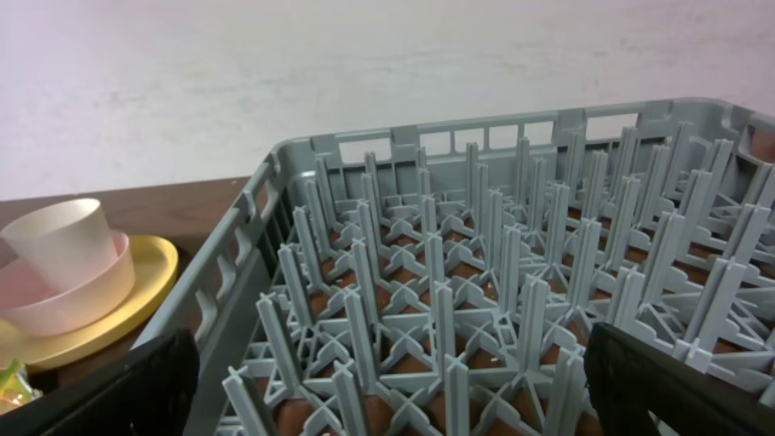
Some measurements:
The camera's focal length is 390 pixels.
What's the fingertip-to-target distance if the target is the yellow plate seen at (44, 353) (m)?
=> 0.38 m.
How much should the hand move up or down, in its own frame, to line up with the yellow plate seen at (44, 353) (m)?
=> Down by 0.17 m.
